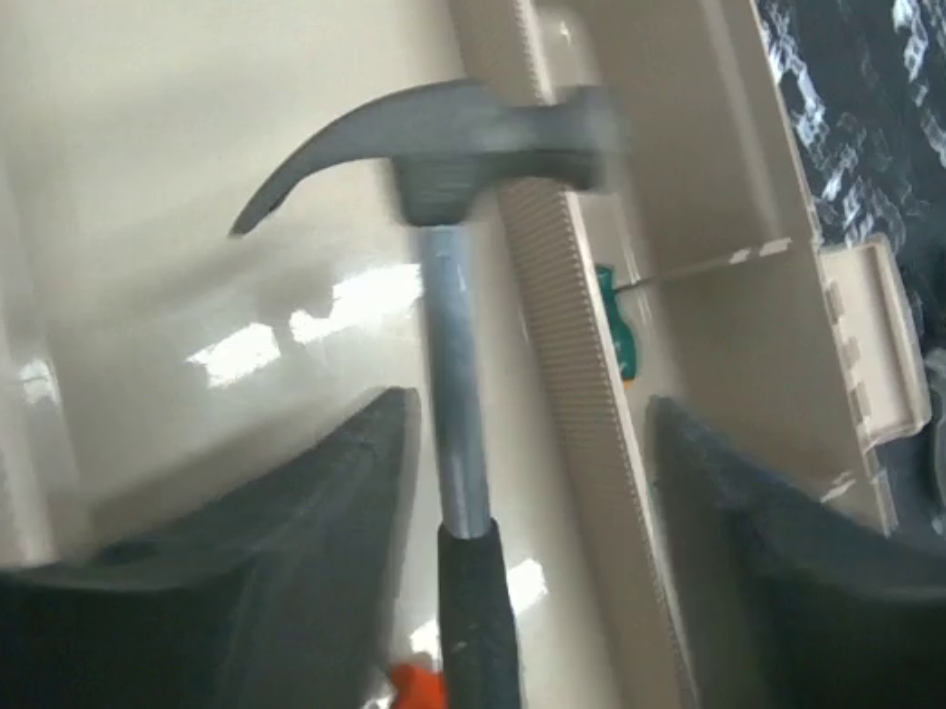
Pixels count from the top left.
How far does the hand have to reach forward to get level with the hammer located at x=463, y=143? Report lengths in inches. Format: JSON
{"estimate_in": 0.6}
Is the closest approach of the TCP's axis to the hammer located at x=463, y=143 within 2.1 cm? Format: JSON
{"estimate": false}
